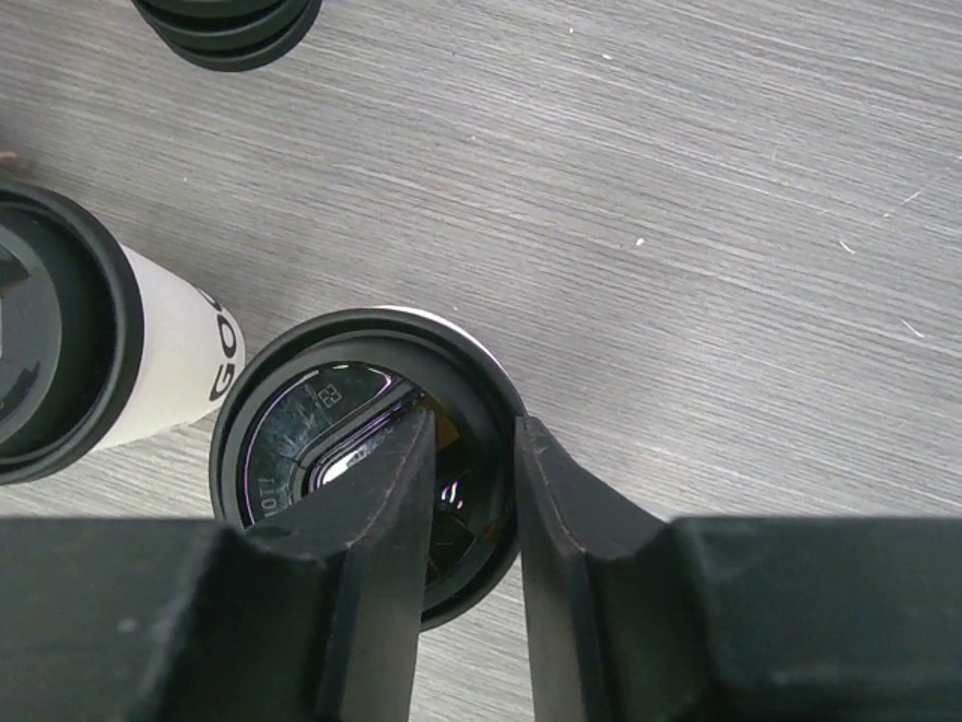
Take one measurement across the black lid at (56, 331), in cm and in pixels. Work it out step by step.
Real span: about 6.1 cm
Opposite edges: (56, 224), (56, 439)
Apparent span = 439 - 224 = 215 px
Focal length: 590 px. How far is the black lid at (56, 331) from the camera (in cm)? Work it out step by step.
Distance = focal length * real span / apparent span = 590 * 6.1 / 215 = 16.7 cm
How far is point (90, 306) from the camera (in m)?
0.163
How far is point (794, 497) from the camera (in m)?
0.266
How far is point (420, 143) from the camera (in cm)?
28.1
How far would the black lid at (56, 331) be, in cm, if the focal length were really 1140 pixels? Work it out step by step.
Distance = focal length * real span / apparent span = 1140 * 6.1 / 215 = 32.3 cm
